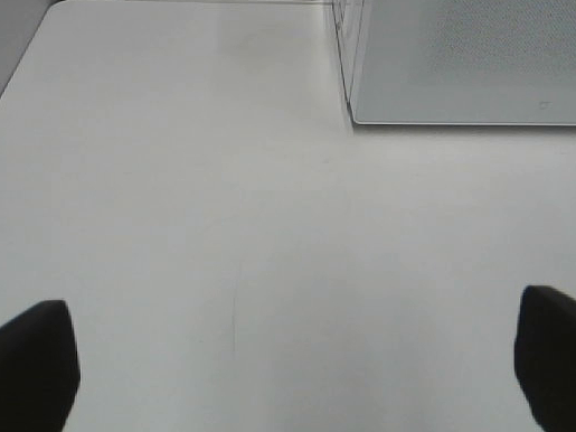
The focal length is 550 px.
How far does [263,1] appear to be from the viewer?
2.271ft

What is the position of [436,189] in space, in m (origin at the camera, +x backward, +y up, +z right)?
(-0.494, 0.024, 0.133)

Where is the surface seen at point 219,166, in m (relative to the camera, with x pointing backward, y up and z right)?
(-0.507, 0.046, -0.063)

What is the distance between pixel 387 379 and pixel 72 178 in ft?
1.04

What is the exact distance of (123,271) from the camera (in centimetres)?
43.3

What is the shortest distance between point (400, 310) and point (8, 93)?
0.45m

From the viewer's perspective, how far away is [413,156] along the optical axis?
521mm

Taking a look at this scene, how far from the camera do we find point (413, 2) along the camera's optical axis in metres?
0.43

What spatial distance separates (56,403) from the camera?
11.3 cm

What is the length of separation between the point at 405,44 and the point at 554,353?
392mm

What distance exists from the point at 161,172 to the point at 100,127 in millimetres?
91

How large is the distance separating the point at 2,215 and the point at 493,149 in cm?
44.4

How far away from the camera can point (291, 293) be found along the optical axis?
423mm

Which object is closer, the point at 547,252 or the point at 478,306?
the point at 478,306

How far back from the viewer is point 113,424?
0.36m

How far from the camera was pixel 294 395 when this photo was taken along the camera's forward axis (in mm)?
374

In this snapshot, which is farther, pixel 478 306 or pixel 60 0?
pixel 60 0

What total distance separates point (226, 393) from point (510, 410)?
7.33 inches

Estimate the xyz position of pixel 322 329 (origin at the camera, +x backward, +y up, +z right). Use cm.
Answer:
(-40.5, -8.2, 2.5)

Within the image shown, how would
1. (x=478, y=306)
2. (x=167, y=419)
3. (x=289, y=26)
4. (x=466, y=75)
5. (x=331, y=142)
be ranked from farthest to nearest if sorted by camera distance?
(x=289, y=26), (x=331, y=142), (x=466, y=75), (x=478, y=306), (x=167, y=419)

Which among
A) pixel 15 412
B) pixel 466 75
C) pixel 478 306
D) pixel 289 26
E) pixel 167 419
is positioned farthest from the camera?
pixel 289 26

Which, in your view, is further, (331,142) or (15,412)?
(331,142)

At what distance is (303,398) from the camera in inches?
14.66
